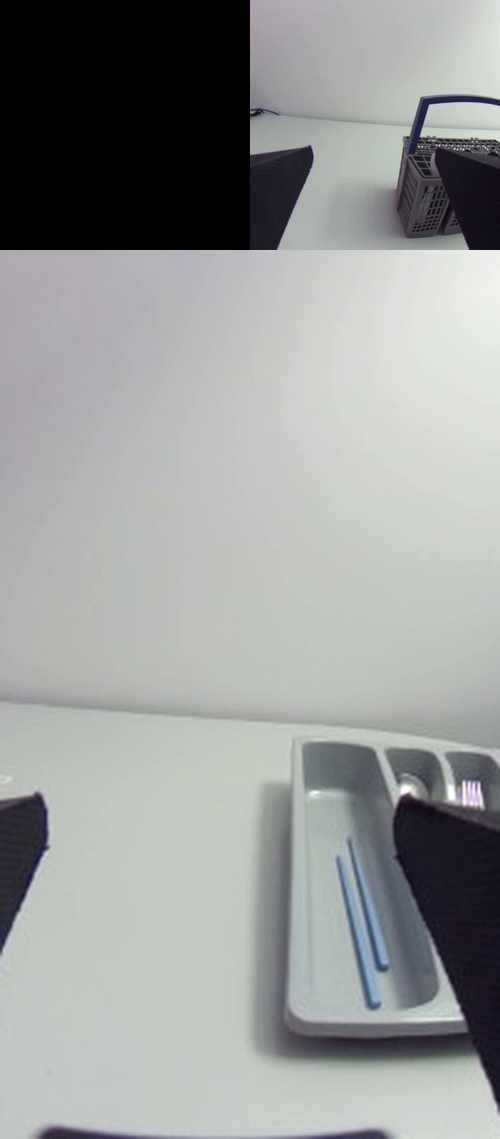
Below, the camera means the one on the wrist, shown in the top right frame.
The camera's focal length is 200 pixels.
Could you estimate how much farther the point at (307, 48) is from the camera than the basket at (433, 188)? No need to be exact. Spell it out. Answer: forty-seven centimetres
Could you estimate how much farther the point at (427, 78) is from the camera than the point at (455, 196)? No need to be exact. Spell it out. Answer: sixty-eight centimetres
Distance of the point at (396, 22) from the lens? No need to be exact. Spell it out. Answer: sixty-nine centimetres
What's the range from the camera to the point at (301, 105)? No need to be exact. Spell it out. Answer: seventy-eight centimetres
